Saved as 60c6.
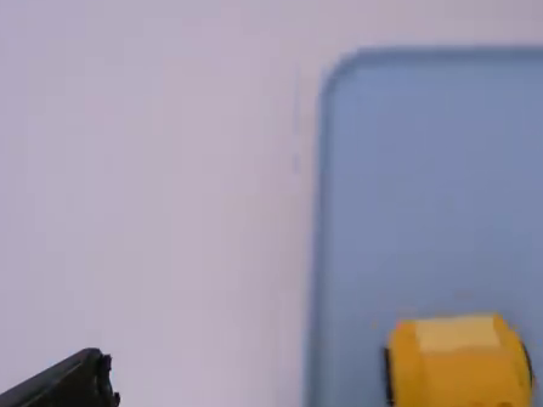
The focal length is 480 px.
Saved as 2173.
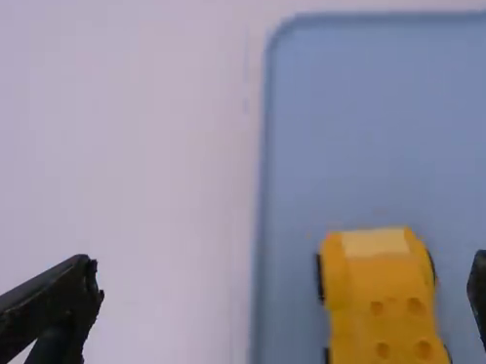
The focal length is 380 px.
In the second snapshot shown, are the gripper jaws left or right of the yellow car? left
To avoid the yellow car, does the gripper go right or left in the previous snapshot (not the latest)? left
